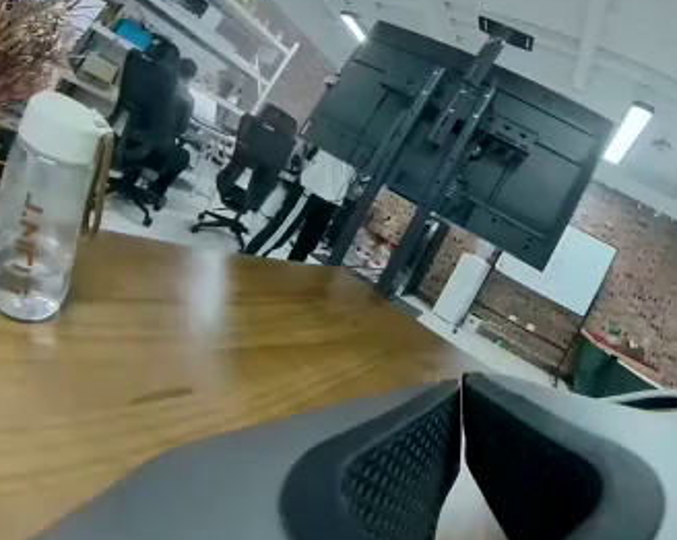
(1) Is the camera more than 20 cm away from the wooden table located at column 209, row 324? Return a boolean.
Solution: true
(2) Give me the range from the camera to pixel column 589, row 159. (in centimeters) Roughly is fine. Number only.
Solution: 81
(3) the camera and pixel column 320, row 392 more than 50 cm apart? Return a boolean.
Solution: false
